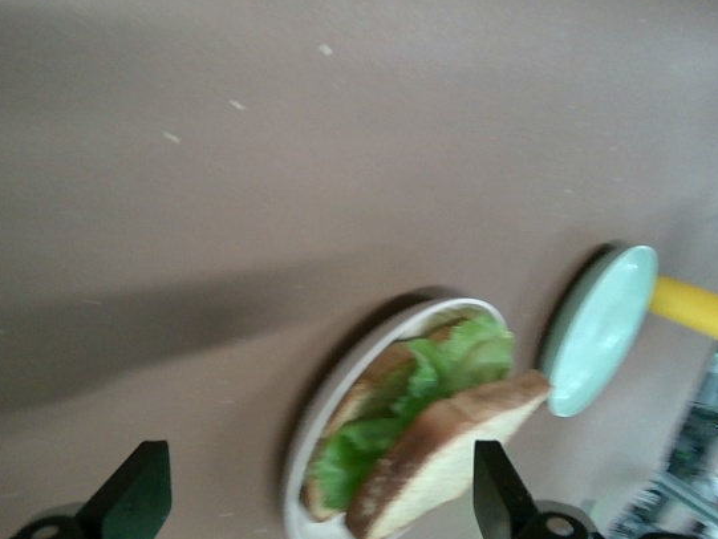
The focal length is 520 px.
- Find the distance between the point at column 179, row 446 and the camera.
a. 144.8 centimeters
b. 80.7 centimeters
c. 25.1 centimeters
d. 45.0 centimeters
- c
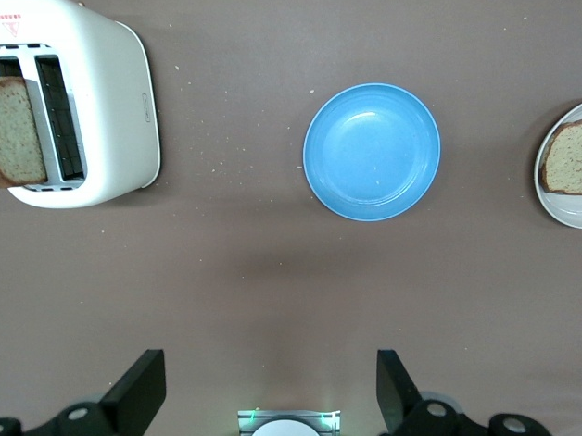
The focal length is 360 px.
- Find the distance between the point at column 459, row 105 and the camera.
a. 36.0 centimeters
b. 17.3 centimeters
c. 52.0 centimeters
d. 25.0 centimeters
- c
